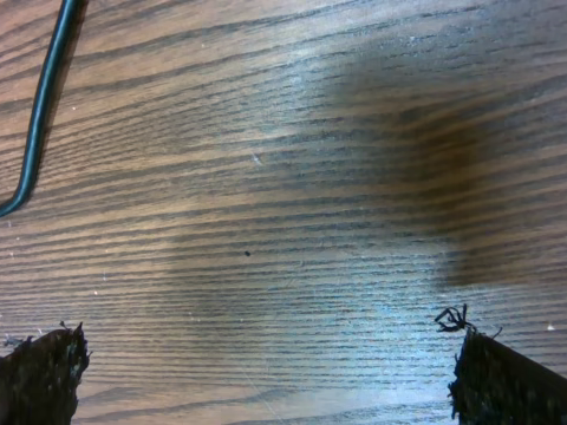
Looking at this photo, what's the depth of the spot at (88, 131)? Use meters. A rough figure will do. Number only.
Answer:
0.13
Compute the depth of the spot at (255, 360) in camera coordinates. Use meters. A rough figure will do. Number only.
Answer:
0.14
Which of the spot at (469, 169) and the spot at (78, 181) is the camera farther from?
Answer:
spot at (78, 181)
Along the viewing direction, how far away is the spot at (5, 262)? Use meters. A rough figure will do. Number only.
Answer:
0.16
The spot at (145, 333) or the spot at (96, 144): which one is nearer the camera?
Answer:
spot at (96, 144)
